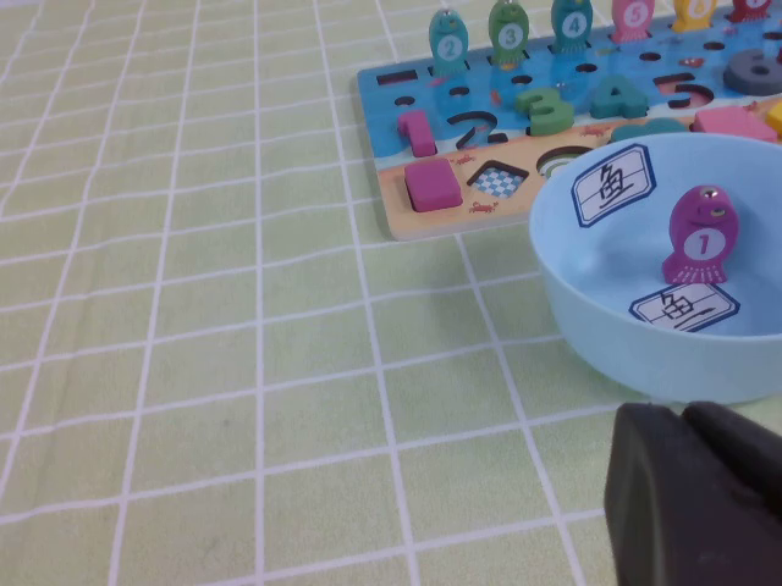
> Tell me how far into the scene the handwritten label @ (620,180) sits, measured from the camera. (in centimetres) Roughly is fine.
31cm
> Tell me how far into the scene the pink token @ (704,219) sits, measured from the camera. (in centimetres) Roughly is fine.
28cm
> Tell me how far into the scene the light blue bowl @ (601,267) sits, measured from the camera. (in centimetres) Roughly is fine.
32cm
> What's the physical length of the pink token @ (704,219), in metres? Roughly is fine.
0.04m
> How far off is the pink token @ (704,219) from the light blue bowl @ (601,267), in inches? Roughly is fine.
2in
